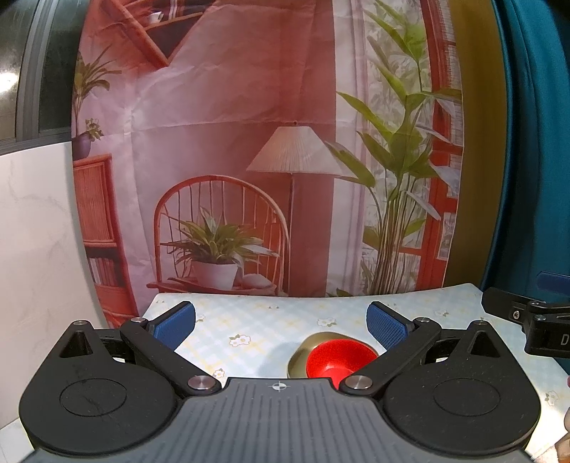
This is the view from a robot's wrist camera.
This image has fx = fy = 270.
The spot at 427,253 appears at a camera distance of 72.0 centimetres.
From where the picture was taken, the spot at 56,311 is about 76.9 centimetres away.
Between the spot at 167,234 and the spot at 238,324, the one closer to the camera is the spot at 238,324.
The camera is separated from the spot at 253,332 by 56.6 centimetres.
Seen from the camera, the spot at 204,318 lies at a depth of 60.6 centimetres.
The camera is separated from the spot at 299,165 by 66.5 centimetres.
The real-world distance between the spot at 299,165 and the spot at 204,318 is approximately 45.1 centimetres.
